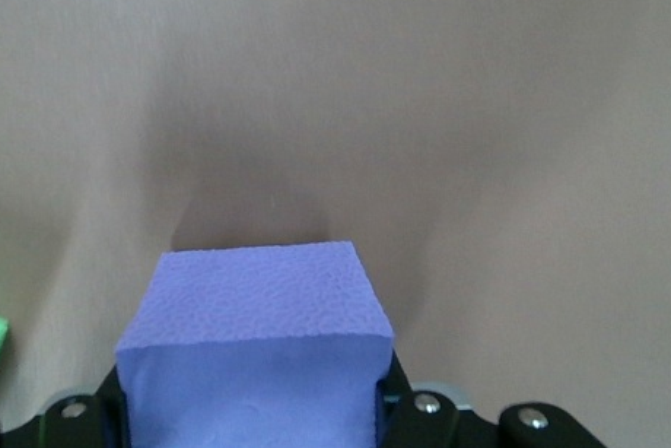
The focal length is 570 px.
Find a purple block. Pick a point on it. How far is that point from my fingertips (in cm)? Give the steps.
Where the fingertips would meet: pixel (262, 349), depth ≈ 16.4 cm
Purple block: pixel (256, 352), depth ≈ 11.5 cm
Ahead = object depth − fingertip depth = 11.5 − 16.4 = -4.9 cm
Right of the fingertips ≈ 0.2 cm
Down from the fingertips ≈ -1.7 cm
Distance = √(ahead² + right² + down²) = √((-4.9)² + 0.2² + (-1.7)²) = 5.2 cm
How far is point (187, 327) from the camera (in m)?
0.121
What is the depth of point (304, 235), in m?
0.183
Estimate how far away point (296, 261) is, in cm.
16.0
